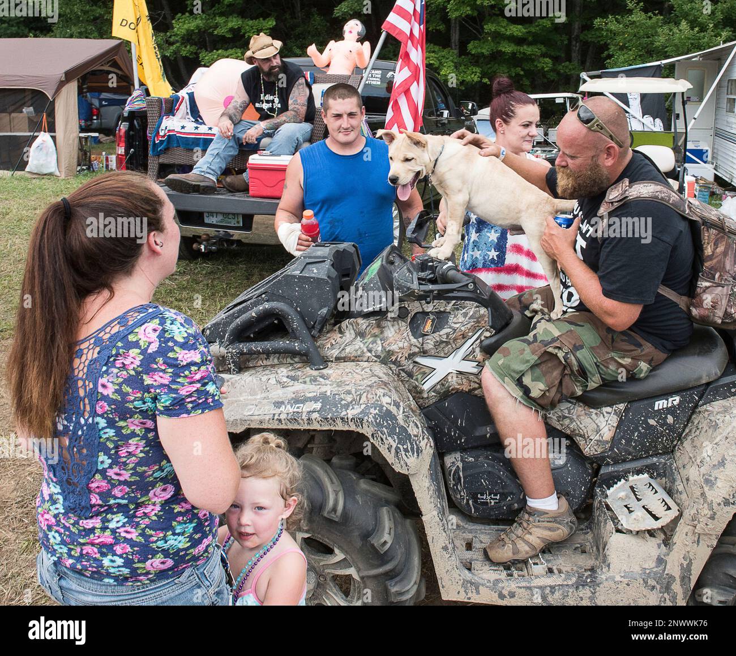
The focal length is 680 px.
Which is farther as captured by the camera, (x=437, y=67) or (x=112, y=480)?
(x=437, y=67)

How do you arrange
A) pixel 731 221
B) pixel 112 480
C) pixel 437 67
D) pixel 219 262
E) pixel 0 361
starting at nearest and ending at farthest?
pixel 112 480 < pixel 731 221 < pixel 0 361 < pixel 219 262 < pixel 437 67

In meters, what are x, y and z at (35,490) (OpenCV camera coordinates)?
(-1.99, 0.97, 4.04)

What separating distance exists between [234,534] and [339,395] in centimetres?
59

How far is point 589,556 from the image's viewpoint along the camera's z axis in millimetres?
2623

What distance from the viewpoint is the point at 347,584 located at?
3.02 m

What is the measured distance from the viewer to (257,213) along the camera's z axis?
21.6 feet

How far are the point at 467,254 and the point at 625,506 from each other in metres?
1.96

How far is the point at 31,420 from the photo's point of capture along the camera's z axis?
1.57 metres

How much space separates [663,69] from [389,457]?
18046 millimetres

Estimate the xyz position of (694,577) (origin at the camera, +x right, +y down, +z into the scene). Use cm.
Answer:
(116, 89, 240)

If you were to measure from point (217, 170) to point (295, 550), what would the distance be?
562 centimetres

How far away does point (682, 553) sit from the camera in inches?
94.6

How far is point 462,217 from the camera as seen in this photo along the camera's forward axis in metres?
3.39

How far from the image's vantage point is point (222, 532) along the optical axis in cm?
207

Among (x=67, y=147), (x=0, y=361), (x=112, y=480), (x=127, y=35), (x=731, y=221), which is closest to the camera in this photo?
(x=112, y=480)

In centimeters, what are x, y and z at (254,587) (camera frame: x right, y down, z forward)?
(-34, 77, 200)

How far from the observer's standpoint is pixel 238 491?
1984 mm

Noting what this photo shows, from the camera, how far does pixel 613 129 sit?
8.14 ft

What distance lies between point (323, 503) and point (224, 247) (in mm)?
6410

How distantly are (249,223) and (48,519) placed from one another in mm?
5363

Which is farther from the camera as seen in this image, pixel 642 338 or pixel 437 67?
pixel 437 67

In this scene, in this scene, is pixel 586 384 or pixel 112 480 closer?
pixel 112 480
